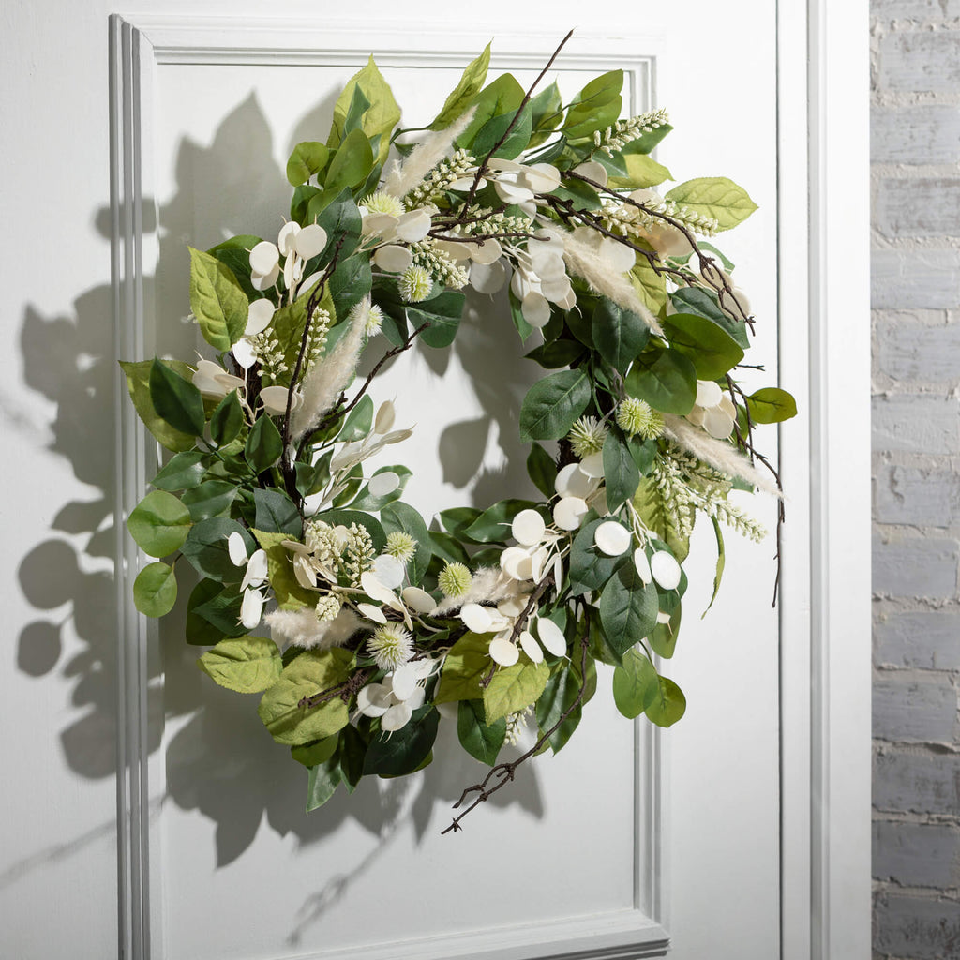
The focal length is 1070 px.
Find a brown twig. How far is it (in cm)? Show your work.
Position in the image: (514, 764)
Edge pixels: (442, 833), (589, 632)
Span in the image = sqrt((589 - 442)^2 + (833 - 632)^2) = 249 px
Actual span: about 18.8 cm
Depth = focal length * actual span / span in the image = 1070 * 18.8 / 249 = 80.8 cm
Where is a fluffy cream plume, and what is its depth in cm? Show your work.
Position in the image: (331, 373)
Edge pixels: (294, 441), (367, 296)
Span in the image = sqrt((367 - 294)^2 + (441 - 296)^2) = 162 px
Actual span: about 11.3 cm
Depth = focal length * actual span / span in the image = 1070 * 11.3 / 162 = 74.6 cm
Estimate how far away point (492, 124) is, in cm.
80.3
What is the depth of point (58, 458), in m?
0.840
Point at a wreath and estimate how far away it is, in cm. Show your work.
Position in the image: (583, 427)
Edge pixels: (312, 806), (611, 75)
Span in the image = sqrt((611 - 312)^2 + (806 - 75)^2) = 790 px
Actual span: about 57.9 cm
Depth = focal length * actual span / span in the image = 1070 * 57.9 / 790 = 78.4 cm
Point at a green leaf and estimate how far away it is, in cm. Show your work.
Position in the image: (373, 114)
Edge pixels: (371, 55), (376, 161)
Span in the image = sqrt((376 - 371)^2 + (161 - 55)^2) = 106 px
Actual span: about 7.8 cm
Depth = focal length * actual span / span in the image = 1070 * 7.8 / 106 = 78.7 cm
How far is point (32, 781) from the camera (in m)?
0.838
